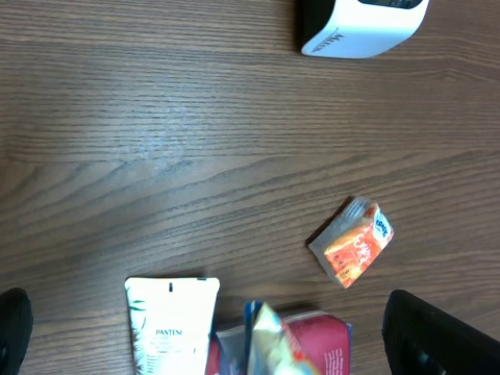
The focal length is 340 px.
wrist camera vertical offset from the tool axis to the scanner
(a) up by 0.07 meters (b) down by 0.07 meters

(a)

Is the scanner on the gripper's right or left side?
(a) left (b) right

(b)

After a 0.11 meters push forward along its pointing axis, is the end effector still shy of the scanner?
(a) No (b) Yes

(b)

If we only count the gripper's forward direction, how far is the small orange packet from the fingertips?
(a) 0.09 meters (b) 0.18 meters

(b)

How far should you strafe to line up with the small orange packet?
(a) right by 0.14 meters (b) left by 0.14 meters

(a)

